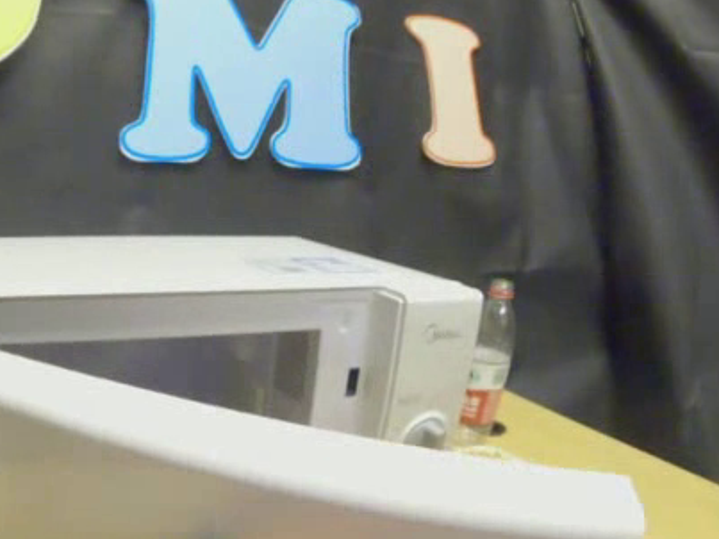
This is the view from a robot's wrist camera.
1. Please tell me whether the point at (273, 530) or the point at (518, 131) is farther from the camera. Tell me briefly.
Farther: the point at (518, 131)
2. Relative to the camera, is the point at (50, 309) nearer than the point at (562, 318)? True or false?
true
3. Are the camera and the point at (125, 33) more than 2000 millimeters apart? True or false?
false
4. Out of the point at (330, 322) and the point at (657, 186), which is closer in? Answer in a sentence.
The point at (330, 322) sits closer.
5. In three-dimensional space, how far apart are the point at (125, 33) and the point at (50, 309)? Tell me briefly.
Looks like 538 millimeters.
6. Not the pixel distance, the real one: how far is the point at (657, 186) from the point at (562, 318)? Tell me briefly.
Looks like 376 millimeters.
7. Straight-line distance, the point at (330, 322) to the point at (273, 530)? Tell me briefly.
Around 253 millimeters, point to point.
